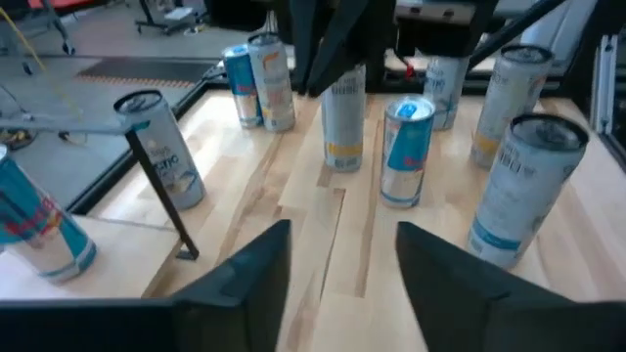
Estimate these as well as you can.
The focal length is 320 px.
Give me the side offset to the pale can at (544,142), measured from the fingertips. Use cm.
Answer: 16cm to the right
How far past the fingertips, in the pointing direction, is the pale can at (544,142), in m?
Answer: 0.14m
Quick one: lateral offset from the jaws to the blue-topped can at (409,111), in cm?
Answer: 9cm to the right
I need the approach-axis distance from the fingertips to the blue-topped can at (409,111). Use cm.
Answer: 24cm
